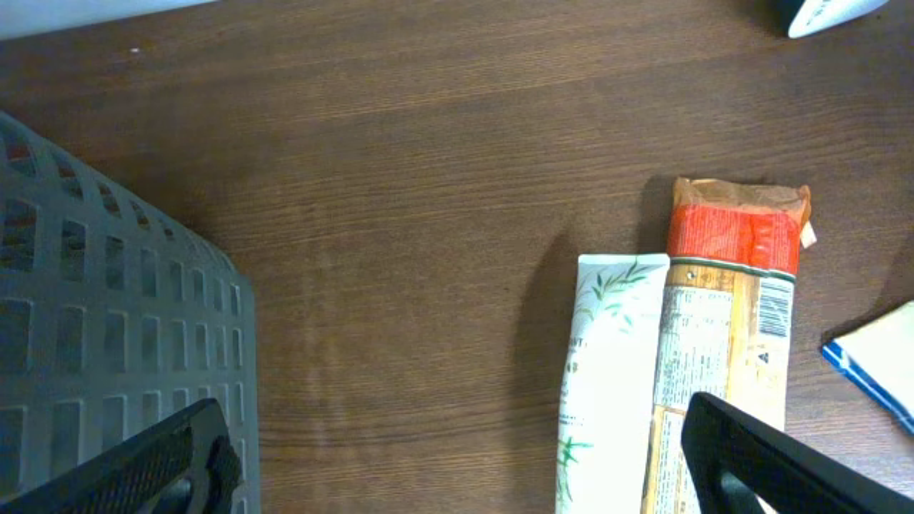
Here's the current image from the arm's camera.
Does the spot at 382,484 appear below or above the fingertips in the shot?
Below

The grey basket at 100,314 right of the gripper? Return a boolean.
False

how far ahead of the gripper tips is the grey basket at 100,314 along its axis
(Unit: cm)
9.6 cm

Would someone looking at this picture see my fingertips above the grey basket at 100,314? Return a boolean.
False

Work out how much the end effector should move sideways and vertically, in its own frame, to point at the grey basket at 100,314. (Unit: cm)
Left by 15.4 cm, then down by 3.7 cm

